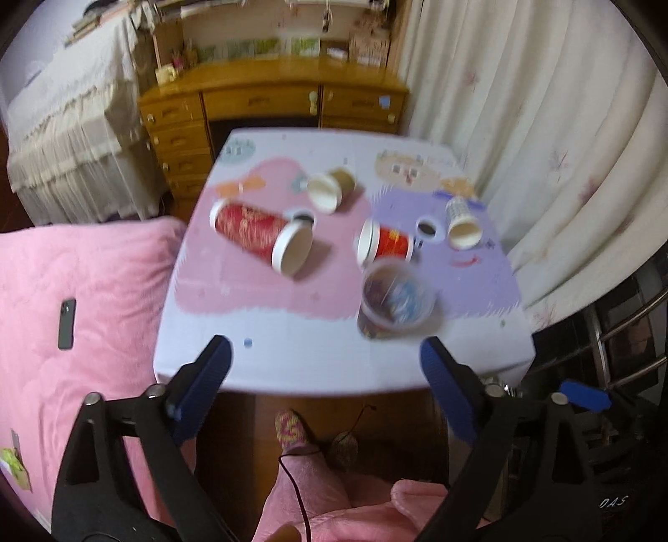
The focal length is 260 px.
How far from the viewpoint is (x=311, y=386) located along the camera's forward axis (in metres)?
0.34

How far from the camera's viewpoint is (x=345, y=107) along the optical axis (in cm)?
97.4

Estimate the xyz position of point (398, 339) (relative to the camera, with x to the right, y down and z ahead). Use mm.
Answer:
(111, 118, 390)

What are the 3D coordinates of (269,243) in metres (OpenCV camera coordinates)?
(-0.084, -0.030, 0.357)

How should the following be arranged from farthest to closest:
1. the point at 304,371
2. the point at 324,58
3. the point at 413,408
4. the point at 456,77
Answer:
the point at 324,58 → the point at 413,408 → the point at 456,77 → the point at 304,371

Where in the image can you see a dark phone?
(67, 323)

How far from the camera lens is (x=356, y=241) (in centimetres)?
48.7

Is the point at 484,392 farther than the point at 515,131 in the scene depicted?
No

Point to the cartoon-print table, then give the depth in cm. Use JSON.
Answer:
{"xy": [292, 358], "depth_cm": 36.0}

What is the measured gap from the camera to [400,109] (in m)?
0.97

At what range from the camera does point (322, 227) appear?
0.50m

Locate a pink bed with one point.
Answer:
(84, 292)

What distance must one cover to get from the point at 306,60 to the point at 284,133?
2.723ft

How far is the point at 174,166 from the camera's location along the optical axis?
3.828ft

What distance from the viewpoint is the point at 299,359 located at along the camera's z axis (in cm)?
36.1

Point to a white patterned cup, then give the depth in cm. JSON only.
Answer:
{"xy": [461, 220], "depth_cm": 45.3}

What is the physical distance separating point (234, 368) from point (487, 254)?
0.55m

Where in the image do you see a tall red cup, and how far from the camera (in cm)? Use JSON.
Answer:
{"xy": [259, 235], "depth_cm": 36.5}

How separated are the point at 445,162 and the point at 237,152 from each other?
61.1 centimetres

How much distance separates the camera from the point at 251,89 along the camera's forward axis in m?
0.88

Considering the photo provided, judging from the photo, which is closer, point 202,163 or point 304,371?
point 304,371

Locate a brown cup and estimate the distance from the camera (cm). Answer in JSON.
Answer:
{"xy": [331, 187], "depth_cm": 48.1}

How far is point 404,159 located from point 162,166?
1.27m
